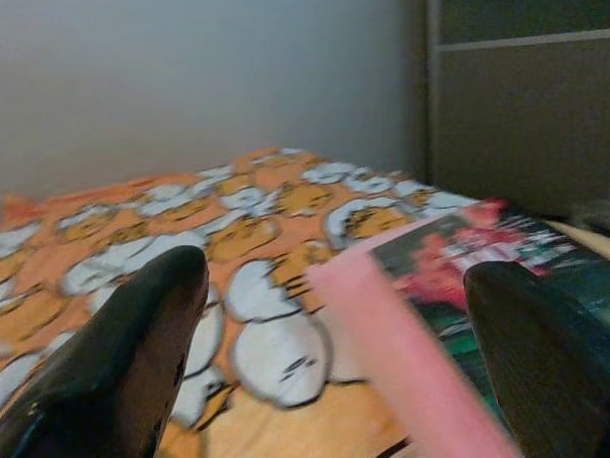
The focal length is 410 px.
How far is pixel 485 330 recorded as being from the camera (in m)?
0.09

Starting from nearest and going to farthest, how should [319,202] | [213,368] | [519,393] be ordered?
1. [519,393]
2. [213,368]
3. [319,202]

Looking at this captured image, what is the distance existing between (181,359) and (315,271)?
367 mm

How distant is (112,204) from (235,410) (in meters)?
0.71

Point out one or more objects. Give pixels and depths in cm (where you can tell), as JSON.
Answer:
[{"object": "plain grey wall", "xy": [179, 69]}, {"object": "pink cushion", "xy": [431, 310], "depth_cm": 29.9}]

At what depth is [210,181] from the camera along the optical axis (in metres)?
1.00

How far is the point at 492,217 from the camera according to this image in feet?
1.17

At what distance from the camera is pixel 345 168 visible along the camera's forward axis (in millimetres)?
928

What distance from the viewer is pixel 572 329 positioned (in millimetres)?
67

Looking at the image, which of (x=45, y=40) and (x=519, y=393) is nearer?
(x=519, y=393)

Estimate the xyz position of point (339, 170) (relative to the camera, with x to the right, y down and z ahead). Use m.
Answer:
(0.077, -0.131, 0.920)

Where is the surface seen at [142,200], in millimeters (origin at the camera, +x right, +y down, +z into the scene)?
(-381, -67, 951)

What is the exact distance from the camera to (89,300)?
60.1cm

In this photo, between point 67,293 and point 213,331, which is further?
point 67,293

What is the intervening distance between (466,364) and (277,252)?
0.41m

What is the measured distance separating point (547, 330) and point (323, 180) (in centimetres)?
82.5

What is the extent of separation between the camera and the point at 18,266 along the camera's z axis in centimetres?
74.0

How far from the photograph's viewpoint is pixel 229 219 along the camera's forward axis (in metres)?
0.79
